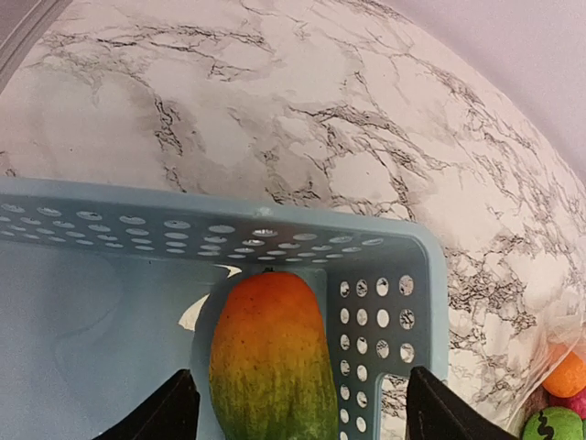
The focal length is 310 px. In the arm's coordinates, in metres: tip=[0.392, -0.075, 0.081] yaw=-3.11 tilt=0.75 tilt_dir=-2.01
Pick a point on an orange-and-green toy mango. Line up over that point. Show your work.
Orange-and-green toy mango: at (271, 357)
Where the gripper would land: (280, 372)
Error right in the image ~ -0.004 m
Error up in the image ~ 0.006 m
Image right, in the arm's axes = (cos(yaw), sin(yaw)) = (cos(-3.11), sin(-3.11)) = (-1.000, -0.032)
Image up, in the arm's axes = (-sin(yaw), cos(yaw)) = (0.032, -1.000)
Move = error right * image right + error up * image up = -0.004 * (-1.000, -0.032) + 0.006 * (0.032, -1.000) = (0.004, -0.006) m
Target = tip + move = (0.392, -0.075) + (0.004, -0.006) = (0.396, -0.081) m
Distance to move = sqrt(0.004**2 + (-0.006)**2) = 0.007 m
Lined up already (within 0.02 m)? 0.007 < 0.02, so yes
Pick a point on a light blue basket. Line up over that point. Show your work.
Light blue basket: at (274, 229)
Where the gripper would land: (280, 372)
Error right in the image ~ -0.008 m
Error up in the image ~ 0.053 m
Image right, in the arm's axes = (cos(yaw), sin(yaw)) = (cos(-3.11), sin(-3.11)) = (-1.000, -0.032)
Image up, in the arm's axes = (-sin(yaw), cos(yaw)) = (0.032, -1.000)
Move = error right * image right + error up * image up = -0.008 * (-1.000, -0.032) + 0.053 * (0.032, -1.000) = (0.010, -0.053) m
Target = tip + move = (0.392, -0.075) + (0.010, -0.053) = (0.402, -0.128) m
Distance to move = sqrt(0.010**2 + (-0.053)**2) = 0.054 m
Lined up already (within 0.02 m)? 0.054 >= 0.02, so no
